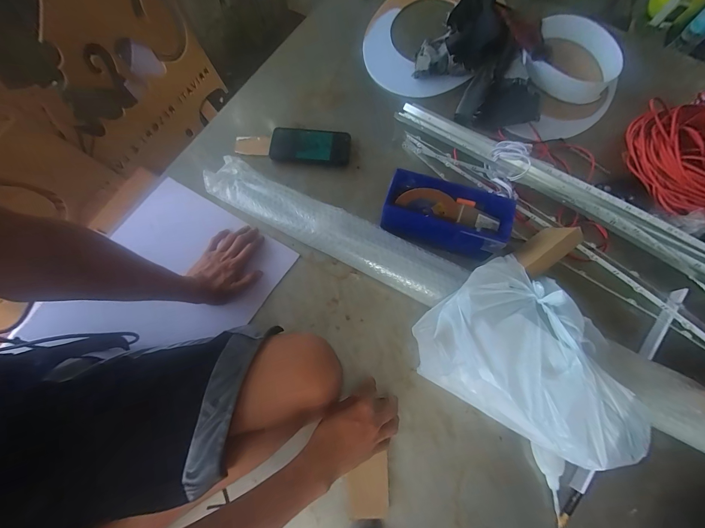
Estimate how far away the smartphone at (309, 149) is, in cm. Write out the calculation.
Opposite edges: (270, 143), (351, 150)
Actual span parallel to the image plane: about 17.2 cm
Span in the image = sqrt((351 - 270)^2 + (150 - 143)^2) = 81 px
Focal length: about 310 px
Depth = focal length * actual span / span in the image = 310 * 17.2 / 81 = 65.8 cm
